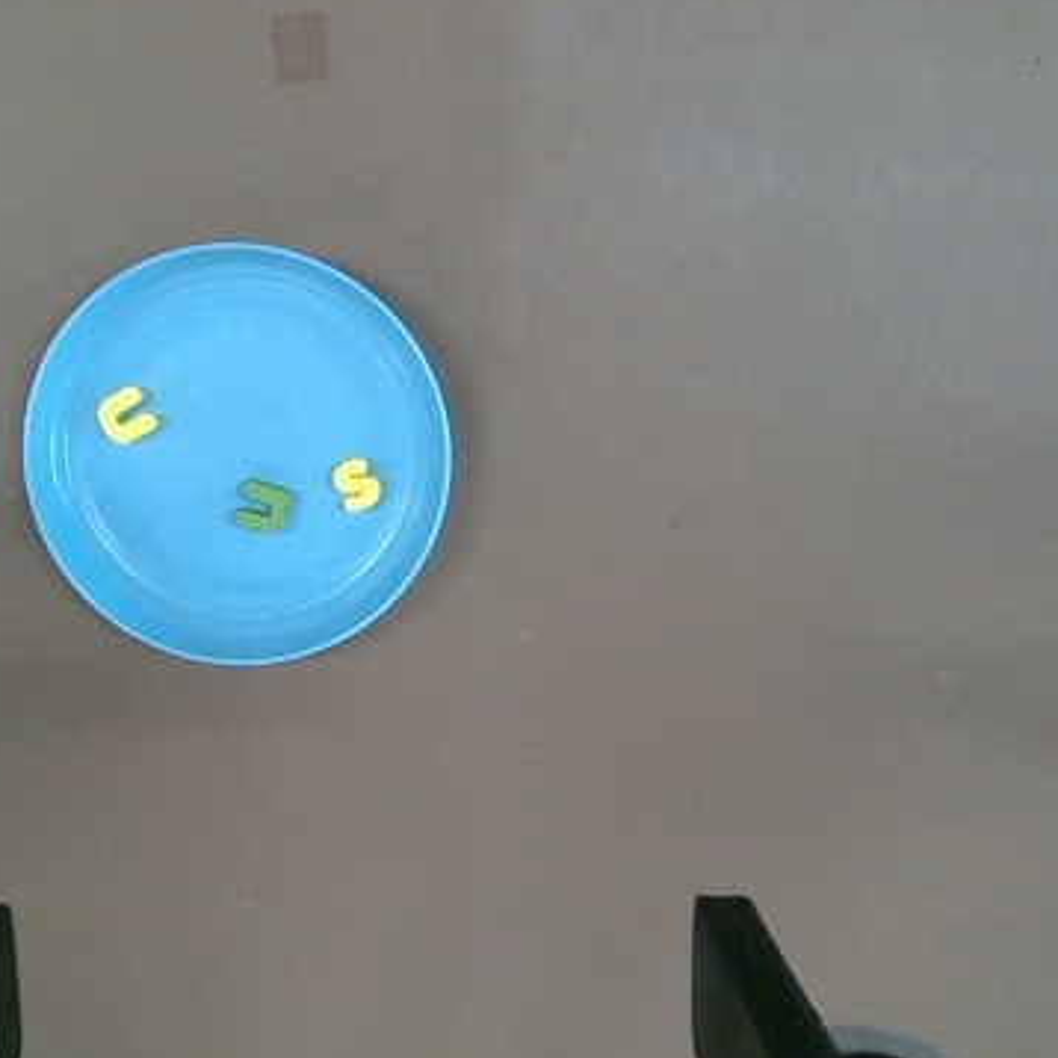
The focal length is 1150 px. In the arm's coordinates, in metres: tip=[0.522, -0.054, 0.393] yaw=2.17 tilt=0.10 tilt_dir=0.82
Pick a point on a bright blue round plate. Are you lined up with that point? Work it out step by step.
Bright blue round plate: pixel (237, 429)
Where the gripper would land: (394, 474)
Offset right in the image ≈ -0.074 m
Offset up in the image ≈ 0.023 m
Image right, in the arm's axes = (cos(yaw), sin(yaw)) = (cos(2.17), sin(2.17)) = (-0.564, 0.826)
Image up, in the arm's axes = (-sin(yaw), cos(yaw)) = (-0.826, -0.564)
Move = offset right × image right + offset up × image up = -0.074 × (-0.564, 0.826) + 0.023 × (-0.826, -0.564) = (0.023, -0.074) m
Target = tip + move = (0.522, -0.054) + (0.023, -0.074) = (0.545, -0.128) m
Distance to move = √(0.023² + (-0.074)²) = 0.077 m
Lined up (within 0.02 m)? 0.077 ≥ 0.02, so no
